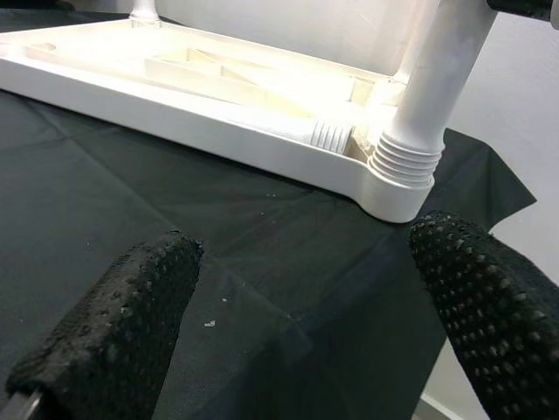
Q: The spot at (129,45) nearer to the lens than the spot at (244,188)?
A: no
Q: distance camera the spot at (159,118)
A: roughly 348 millimeters
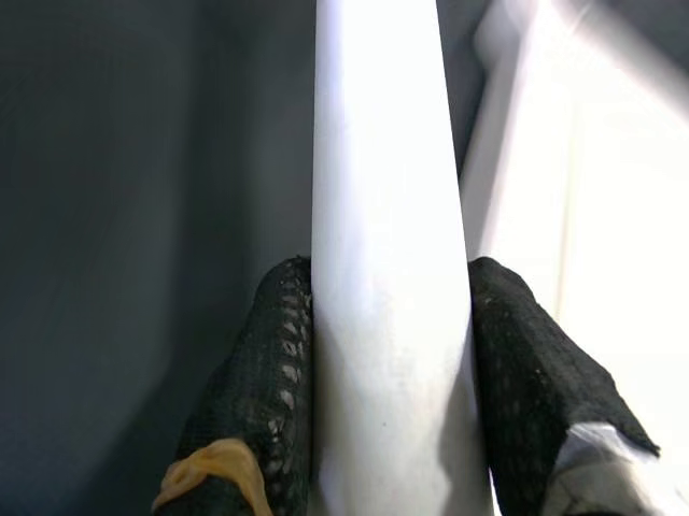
Q: The spot at (223,281) nearer to the lens than the spot at (313,306)?
A: no
Q: distance camera the spot at (66,237)
A: roughly 144 millimeters
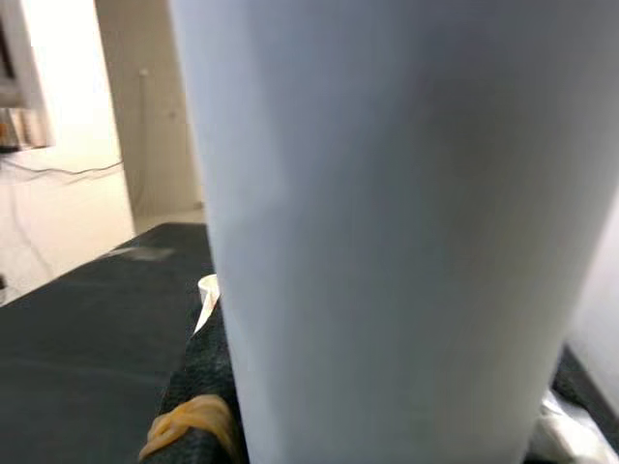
Q: The spot at (502,15) nearer to the lens than the spot at (597,327)?
A: yes
Q: distance camera the spot at (259,269)
A: roughly 53 millimeters
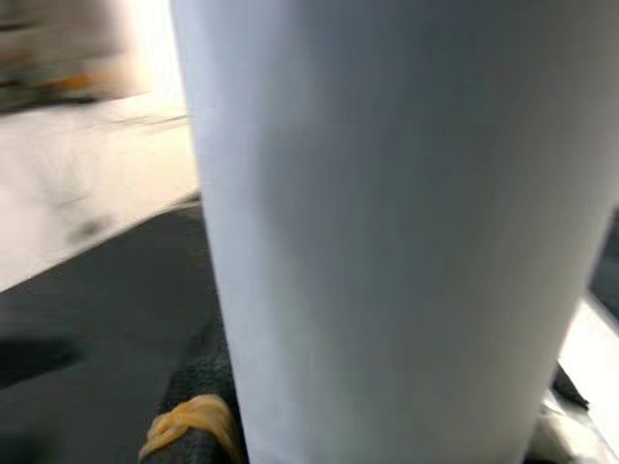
Q: distance camera the spot at (382,266)
A: roughly 45 millimeters
